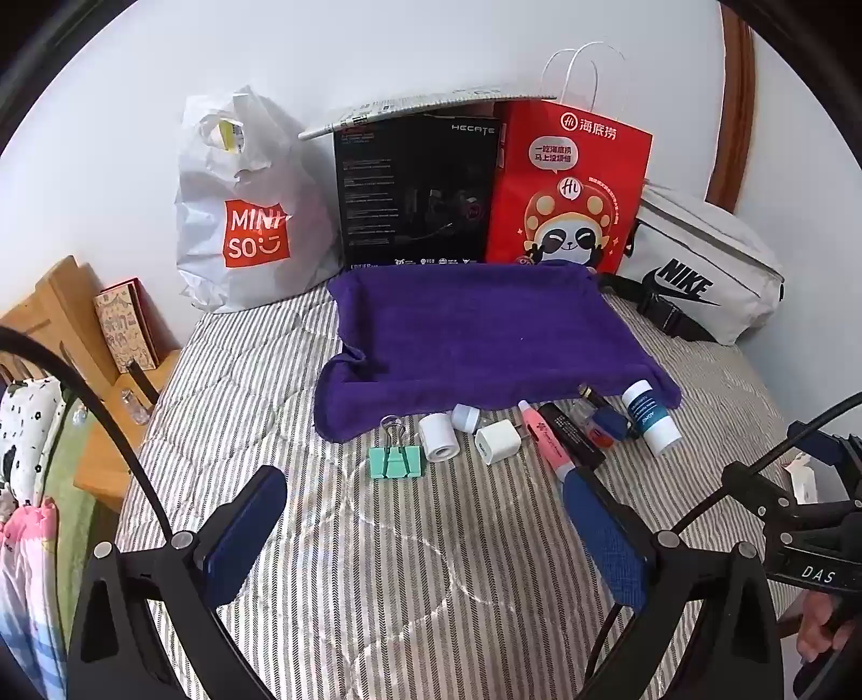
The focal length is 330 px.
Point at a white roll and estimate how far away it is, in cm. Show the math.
Position in the image: (438, 438)
Edges: (430, 414), (445, 459)
Size in pixels = √((445 - 430)² + (459 - 414)²) = 47 px
Actual size ≈ 4.0 cm
Depth = focal length · actual size / size in pixels = 330 · 4.0 / 47 = 28.1 cm
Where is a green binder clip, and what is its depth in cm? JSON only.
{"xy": [396, 460], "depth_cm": 25.9}
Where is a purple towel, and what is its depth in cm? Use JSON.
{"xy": [432, 338], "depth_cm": 37.0}
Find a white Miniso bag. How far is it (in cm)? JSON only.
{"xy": [256, 232], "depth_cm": 32.2}
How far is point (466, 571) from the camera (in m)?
0.208
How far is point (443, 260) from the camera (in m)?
0.466
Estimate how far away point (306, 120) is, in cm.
37.2
